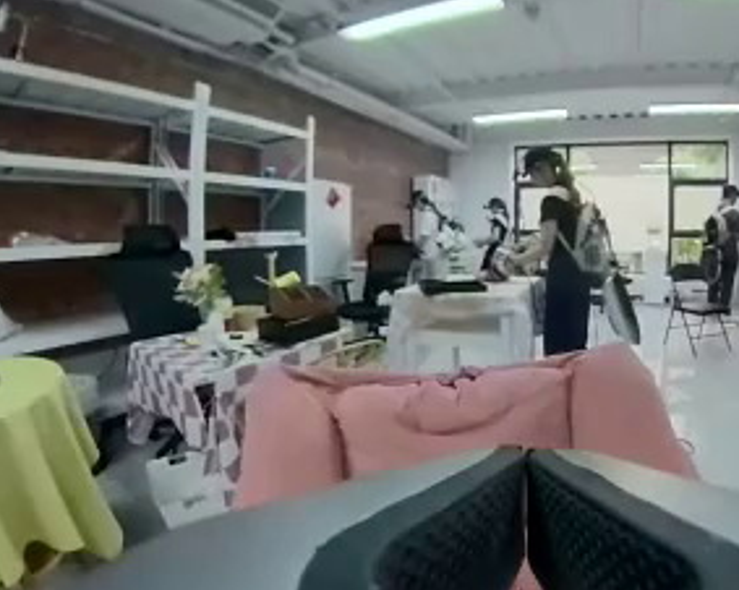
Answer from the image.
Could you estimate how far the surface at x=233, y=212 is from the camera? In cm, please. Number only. 332
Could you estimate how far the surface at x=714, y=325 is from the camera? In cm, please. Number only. 317
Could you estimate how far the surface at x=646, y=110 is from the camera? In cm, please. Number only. 355
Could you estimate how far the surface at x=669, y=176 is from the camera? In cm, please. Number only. 359
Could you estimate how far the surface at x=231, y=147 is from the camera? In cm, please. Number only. 324
